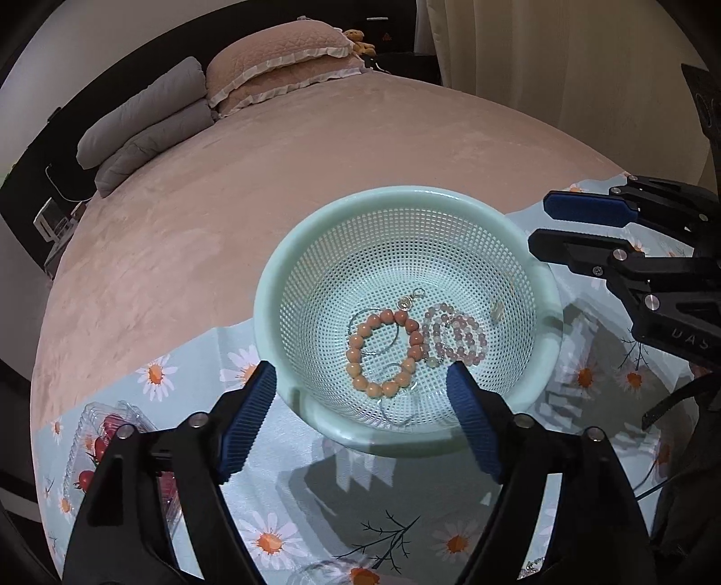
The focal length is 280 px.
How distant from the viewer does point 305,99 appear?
2.506 feet

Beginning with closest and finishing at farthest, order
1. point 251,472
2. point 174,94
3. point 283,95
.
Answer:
point 251,472 < point 174,94 < point 283,95

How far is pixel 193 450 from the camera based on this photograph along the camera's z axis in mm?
57

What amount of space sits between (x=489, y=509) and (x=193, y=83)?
53.00 inches

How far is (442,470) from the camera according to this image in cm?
16.6

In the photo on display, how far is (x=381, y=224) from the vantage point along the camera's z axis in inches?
9.70

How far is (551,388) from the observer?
185 mm

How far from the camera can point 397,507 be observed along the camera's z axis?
0.154m

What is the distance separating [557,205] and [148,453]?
0.216 meters

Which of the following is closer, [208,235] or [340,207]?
[340,207]

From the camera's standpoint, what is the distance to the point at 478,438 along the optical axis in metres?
0.078

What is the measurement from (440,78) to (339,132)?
1.286 m

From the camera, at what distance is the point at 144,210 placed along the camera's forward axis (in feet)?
1.588

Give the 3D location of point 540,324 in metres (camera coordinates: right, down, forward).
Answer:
(0.117, 0.020, 0.152)

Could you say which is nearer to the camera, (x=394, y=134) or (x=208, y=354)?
(x=208, y=354)

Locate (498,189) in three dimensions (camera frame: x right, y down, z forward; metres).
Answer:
(0.192, -0.143, 0.331)

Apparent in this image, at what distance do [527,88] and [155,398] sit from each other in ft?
5.025

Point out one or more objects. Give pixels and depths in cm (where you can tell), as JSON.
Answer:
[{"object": "mint-green mesh basket", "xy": [315, 252]}, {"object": "gold charm earring", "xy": [408, 301], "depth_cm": 24.8}, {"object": "thin wire hoop", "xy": [396, 420]}, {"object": "cloth", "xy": [315, 517], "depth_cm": 15.2}, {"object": "orange bead bracelet", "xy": [360, 342]}, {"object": "pink bead bracelet", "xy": [455, 337]}]
